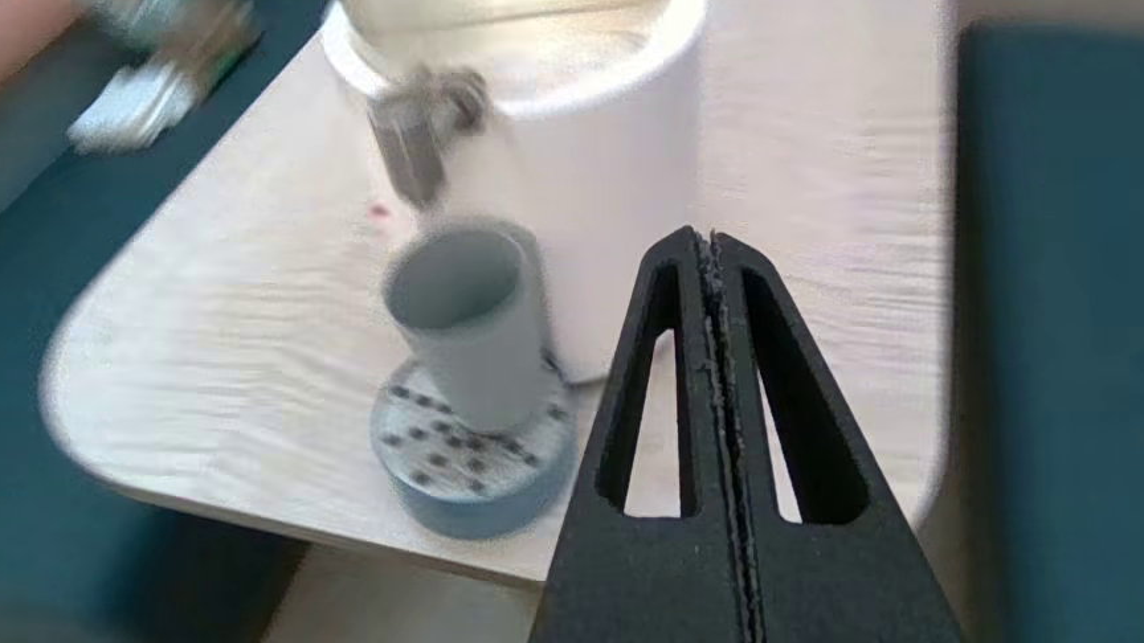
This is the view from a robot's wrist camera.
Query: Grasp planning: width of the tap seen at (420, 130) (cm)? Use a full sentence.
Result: To fit around the tap seen at (420, 130), the fingers should spread 4.0 cm.
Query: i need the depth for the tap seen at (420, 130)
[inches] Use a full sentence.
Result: The camera sees the tap seen at (420, 130) at a depth of 15.1 in.
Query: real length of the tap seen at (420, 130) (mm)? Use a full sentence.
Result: Physically, the tap seen at (420, 130) is about 57 mm in length.
